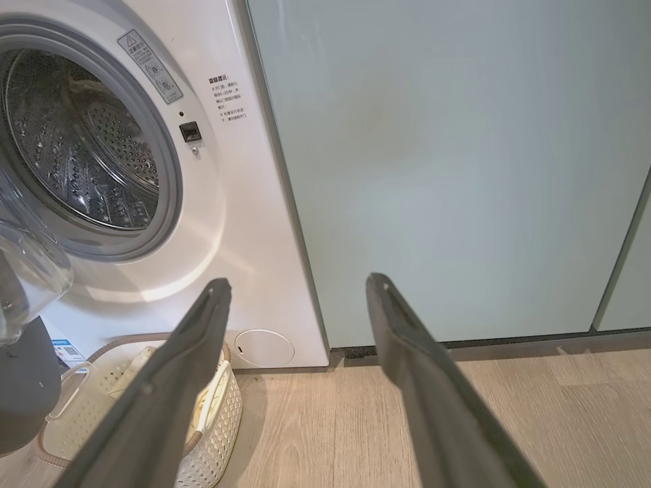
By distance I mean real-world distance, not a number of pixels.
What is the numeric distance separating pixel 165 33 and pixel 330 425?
591mm

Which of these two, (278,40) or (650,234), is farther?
(650,234)

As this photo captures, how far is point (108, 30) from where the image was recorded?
1.059 ft

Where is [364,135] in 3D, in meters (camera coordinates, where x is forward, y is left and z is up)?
(0.371, -0.042, 0.120)

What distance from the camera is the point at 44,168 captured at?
53.2 cm

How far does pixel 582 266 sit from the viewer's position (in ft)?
1.553

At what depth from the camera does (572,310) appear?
1.707ft

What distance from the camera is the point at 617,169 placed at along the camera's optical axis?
395 millimetres

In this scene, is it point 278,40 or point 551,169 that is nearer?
point 278,40

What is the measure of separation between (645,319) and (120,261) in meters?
0.839

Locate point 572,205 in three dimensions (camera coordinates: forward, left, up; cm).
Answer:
(42.1, -30.1, 4.7)

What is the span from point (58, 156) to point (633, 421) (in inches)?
40.02

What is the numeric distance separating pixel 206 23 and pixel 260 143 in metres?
0.126

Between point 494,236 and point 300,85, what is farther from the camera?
point 494,236

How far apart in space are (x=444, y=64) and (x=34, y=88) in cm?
61.0

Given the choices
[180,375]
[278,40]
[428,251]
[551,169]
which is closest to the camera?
[180,375]

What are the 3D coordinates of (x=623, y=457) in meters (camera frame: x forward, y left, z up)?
(0.464, -0.413, -0.297)

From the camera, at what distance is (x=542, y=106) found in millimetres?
355

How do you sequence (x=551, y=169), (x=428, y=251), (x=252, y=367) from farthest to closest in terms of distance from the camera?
(x=252, y=367) → (x=428, y=251) → (x=551, y=169)

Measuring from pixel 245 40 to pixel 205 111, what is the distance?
0.093 m

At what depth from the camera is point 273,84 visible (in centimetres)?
34.0

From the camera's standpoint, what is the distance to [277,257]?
0.471 m

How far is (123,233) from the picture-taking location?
519mm
